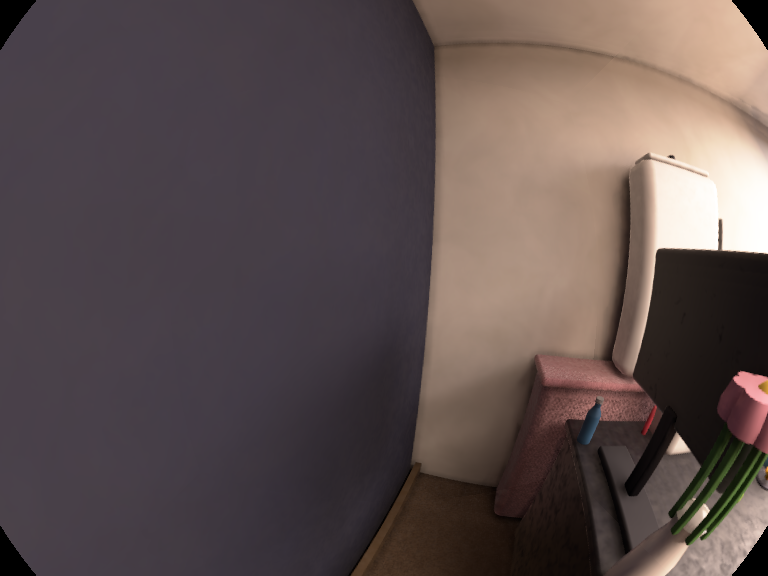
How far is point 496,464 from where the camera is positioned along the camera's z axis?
128.7cm

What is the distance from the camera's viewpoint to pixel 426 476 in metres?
1.45

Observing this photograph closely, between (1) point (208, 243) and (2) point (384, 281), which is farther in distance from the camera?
(2) point (384, 281)

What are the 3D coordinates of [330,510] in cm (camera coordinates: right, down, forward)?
(-15.2, 63.3, 58.2)

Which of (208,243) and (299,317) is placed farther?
(299,317)

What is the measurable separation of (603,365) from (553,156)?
1.00m

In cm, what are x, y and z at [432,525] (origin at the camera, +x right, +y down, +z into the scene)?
(26.2, 128.5, 106.1)

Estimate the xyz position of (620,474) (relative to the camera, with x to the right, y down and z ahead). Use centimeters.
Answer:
(69.1, 54.5, 44.0)

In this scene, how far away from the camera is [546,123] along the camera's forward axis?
96.8 cm

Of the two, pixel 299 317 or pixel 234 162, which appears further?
pixel 299 317

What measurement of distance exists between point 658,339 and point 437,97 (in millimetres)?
1406

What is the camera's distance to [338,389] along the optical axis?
58.9 cm

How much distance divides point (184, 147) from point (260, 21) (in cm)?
24.3

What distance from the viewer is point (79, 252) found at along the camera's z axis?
12.7 cm

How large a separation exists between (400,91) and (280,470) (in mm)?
1071

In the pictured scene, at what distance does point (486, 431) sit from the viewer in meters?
1.29

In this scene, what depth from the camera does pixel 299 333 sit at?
448 millimetres

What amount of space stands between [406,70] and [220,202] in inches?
34.72

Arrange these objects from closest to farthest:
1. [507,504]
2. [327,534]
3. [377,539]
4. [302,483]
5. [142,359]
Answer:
[142,359] < [302,483] < [327,534] < [377,539] < [507,504]

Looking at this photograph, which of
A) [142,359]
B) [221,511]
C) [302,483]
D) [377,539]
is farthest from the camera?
[377,539]

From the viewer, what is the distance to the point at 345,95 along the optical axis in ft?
1.54

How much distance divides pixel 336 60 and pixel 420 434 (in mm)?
1727

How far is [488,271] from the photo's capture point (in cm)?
119.8
